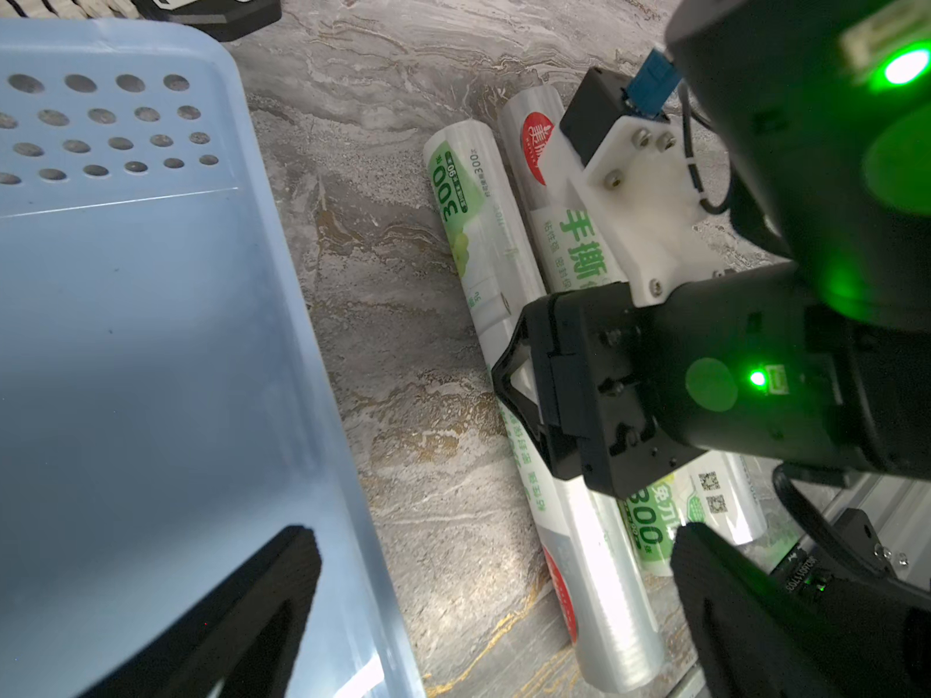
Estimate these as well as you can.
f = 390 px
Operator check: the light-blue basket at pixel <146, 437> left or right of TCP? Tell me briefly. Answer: Left!
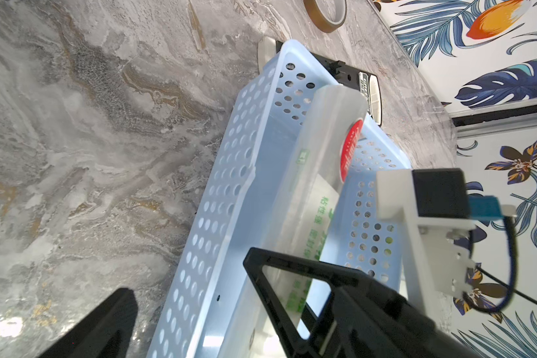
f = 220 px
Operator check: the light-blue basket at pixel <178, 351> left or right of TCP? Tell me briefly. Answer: Left!
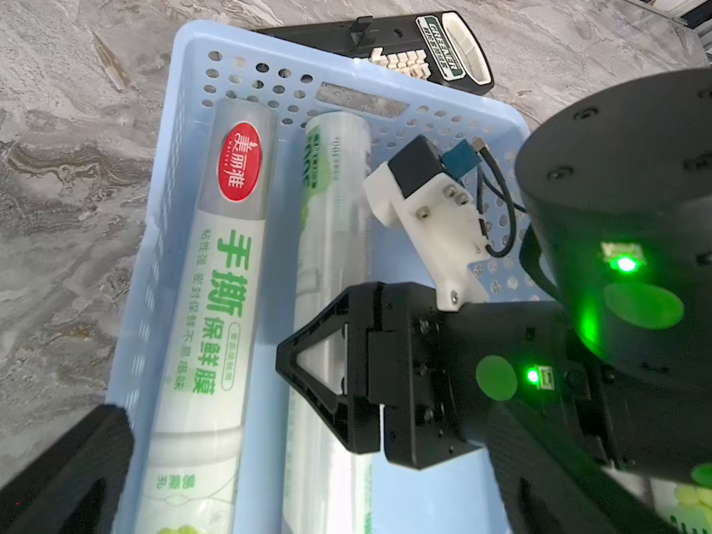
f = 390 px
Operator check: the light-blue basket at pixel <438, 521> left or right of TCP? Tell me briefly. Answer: Right!
